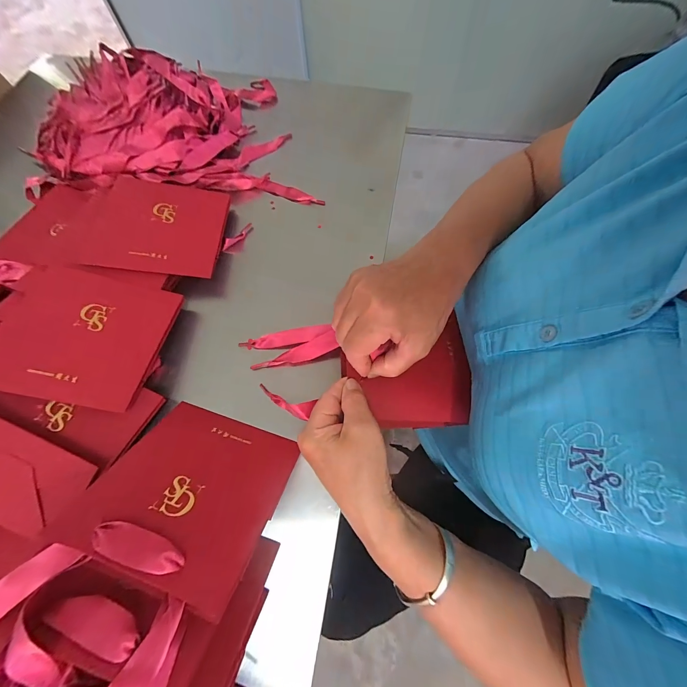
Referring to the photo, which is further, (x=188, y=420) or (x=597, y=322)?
(x=188, y=420)

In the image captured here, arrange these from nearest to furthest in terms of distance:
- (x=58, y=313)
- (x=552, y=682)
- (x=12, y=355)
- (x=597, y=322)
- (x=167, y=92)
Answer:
(x=597, y=322)
(x=552, y=682)
(x=12, y=355)
(x=58, y=313)
(x=167, y=92)

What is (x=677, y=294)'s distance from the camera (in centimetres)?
14.1

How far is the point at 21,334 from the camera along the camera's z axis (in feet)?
0.937

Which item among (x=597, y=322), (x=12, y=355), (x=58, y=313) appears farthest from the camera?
(x=58, y=313)

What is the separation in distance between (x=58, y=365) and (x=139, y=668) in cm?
25.3

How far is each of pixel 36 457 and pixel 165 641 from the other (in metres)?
0.187

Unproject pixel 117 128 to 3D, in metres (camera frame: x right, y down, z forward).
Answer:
(-0.307, -0.292, 0.396)

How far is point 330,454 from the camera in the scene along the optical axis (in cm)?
21.9

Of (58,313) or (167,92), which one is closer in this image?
(58,313)

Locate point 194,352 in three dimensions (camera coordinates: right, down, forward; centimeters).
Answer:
(-18.6, 1.1, 36.2)

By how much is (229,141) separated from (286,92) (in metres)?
0.164

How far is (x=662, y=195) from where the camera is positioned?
0.524 ft

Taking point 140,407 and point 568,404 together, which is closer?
point 568,404

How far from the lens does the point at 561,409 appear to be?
186 mm

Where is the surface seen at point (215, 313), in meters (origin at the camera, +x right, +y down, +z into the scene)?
(-0.170, -0.040, 0.386)

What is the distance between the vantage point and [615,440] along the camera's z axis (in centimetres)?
16.0

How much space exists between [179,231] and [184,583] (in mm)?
362

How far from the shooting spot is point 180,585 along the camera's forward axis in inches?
7.25

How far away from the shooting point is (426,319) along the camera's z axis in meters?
0.215

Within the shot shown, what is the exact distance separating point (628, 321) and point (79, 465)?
403mm

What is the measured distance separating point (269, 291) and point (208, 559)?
1.037 ft

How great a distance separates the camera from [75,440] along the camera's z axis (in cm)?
26.7
